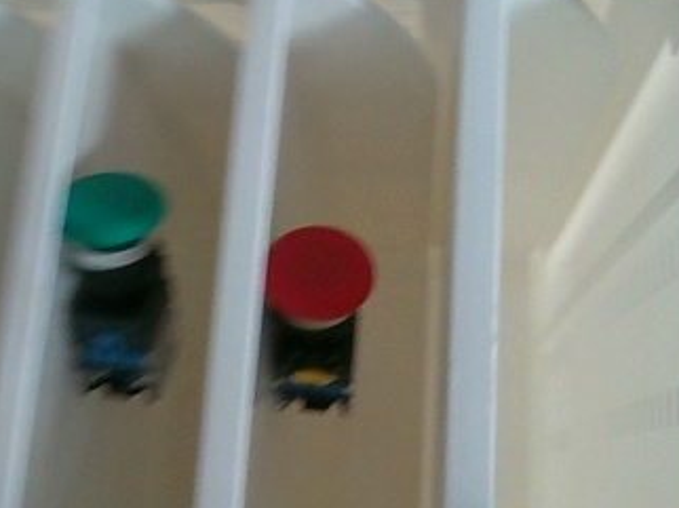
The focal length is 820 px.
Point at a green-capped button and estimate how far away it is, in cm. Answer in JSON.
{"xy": [114, 216], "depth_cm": 26.1}
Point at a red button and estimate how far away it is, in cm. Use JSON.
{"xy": [315, 281], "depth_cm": 26.8}
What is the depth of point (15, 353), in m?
0.246
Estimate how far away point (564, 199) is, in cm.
40.5
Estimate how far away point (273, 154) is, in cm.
24.8
